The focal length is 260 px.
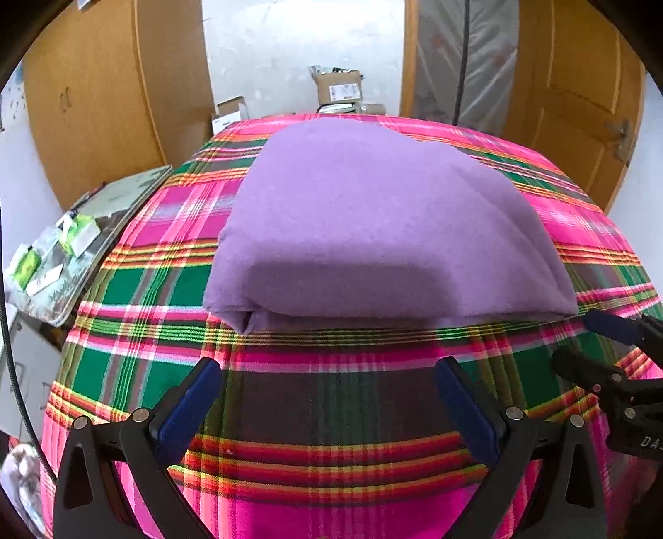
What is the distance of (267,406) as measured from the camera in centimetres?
11.1

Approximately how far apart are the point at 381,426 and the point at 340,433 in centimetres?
1.9

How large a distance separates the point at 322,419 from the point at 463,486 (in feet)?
0.257

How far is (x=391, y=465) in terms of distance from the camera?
9.2 centimetres

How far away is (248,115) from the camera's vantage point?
1014 millimetres

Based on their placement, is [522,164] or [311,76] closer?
[522,164]

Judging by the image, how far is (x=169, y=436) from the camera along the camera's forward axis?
6.1 centimetres

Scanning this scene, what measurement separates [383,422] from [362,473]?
2.7 centimetres

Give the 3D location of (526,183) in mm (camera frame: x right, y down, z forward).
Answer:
(298, -154, 286)

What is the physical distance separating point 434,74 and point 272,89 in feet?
2.967

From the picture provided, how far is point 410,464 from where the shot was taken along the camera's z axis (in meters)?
0.091

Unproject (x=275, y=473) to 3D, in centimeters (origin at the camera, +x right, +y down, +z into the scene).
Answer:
(-2.4, 8.4, 9.0)

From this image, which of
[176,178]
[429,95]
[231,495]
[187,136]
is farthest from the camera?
[429,95]

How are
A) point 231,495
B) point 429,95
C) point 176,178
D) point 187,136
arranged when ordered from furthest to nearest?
point 429,95 → point 187,136 → point 176,178 → point 231,495

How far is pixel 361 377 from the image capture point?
0.121 m

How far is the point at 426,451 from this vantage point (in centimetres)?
9.5

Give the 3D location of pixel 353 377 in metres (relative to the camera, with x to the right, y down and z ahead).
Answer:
(0.011, 0.046, 0.121)

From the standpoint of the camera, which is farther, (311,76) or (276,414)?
(311,76)

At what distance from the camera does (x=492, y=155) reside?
1.121 feet

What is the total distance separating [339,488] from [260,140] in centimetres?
40.7

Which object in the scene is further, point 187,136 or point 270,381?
point 187,136

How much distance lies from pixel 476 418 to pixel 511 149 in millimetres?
569

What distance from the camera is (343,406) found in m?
0.111
